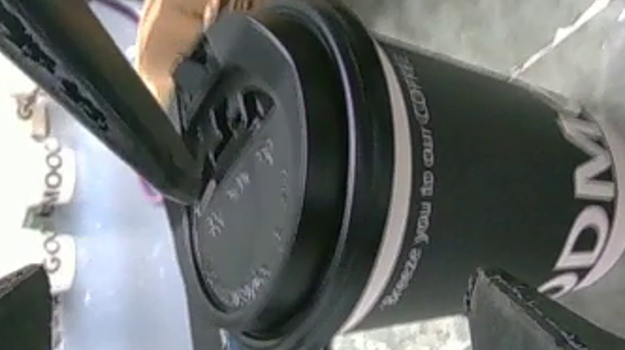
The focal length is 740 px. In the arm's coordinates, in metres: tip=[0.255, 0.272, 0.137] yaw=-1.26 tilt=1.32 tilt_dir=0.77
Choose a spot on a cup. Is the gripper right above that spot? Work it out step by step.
Cup: at (379, 168)
Where the gripper would land: (335, 285)
Offset right in the picture ≈ 0.013 m
Offset up in the picture ≈ 0.024 m
Picture right, in the arm's axes = (cos(yaw), sin(yaw)) = (cos(-1.26), sin(-1.26)) = (0.306, -0.952)
Picture up, in the arm's axes = (-sin(yaw), cos(yaw)) = (0.952, 0.306)
Move = offset right × picture right + offset up × picture up = 0.013 × (0.306, -0.952) + 0.024 × (0.952, 0.306) = (0.027, -0.005) m
Target = tip + move = (0.255, 0.272) + (0.027, -0.005) = (0.282, 0.267) m
Length of the move = √(0.027² + (-0.005)²) = 0.027 m
Lined up (within 0.02 m)? 0.027 ≥ 0.02, so no
